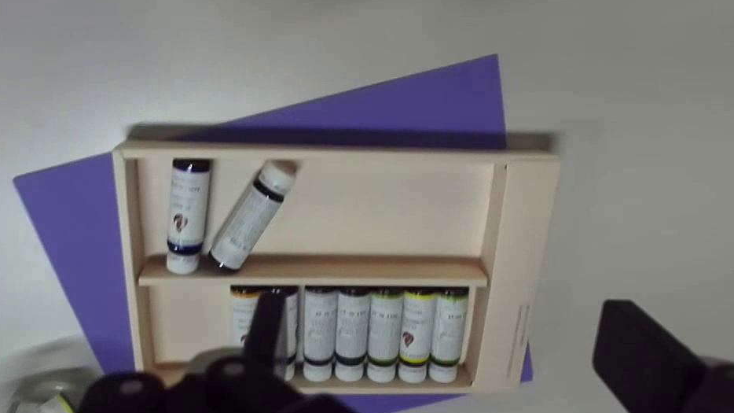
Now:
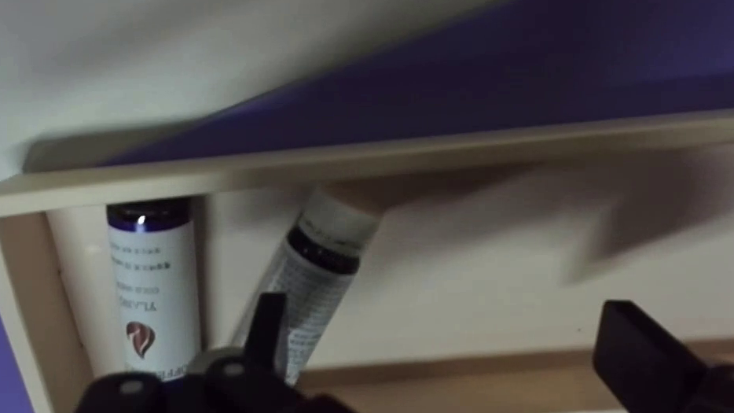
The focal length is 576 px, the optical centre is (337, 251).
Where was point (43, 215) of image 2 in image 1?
[136, 160]
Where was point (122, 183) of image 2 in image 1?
[182, 149]
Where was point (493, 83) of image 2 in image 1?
[349, 126]
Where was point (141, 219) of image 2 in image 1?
[190, 166]
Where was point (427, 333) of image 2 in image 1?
[312, 239]
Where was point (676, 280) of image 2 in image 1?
[427, 224]
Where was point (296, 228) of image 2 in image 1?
[257, 179]
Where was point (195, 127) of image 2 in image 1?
[214, 128]
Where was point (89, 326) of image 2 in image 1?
[146, 218]
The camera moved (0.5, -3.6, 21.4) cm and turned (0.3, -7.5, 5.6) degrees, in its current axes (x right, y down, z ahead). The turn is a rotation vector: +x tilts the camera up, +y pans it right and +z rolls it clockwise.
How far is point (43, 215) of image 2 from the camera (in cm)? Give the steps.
In image 1: (136, 160)
Lens distortion: small
Without the rotation = (136, 160) rotated by (-0.3, 7.5, -5.6) degrees = (210, 182)
Parallax in x = 210 - 43 = 167 px
Pixels from centre = 210 - 337 = -127 px
Depth = (focal length * move right - pixels from centre * move ahead) / parallax = (576 * 0.5 - (-127) * 21.4) / 167 = (288 - (-2717.8)) / 167 = 3005.8 / 167 = 18.0 cm
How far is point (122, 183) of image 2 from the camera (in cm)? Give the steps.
In image 1: (182, 149)
Lens distortion: small
Without the rotation = (182, 149) rotated by (-0.3, 7.5, -5.6) degrees = (252, 166)
Parallax in x = 252 - 122 = 130 px
Pixels from centre = 252 - 337 = -85 px
Depth = (focal length * move right - pixels from centre * move ahead) / parallax = (576 * 0.5 - (-85) * 21.4) / 130 = (288 - (-1819)) / 130 = 2107 / 130 = 16.2 cm
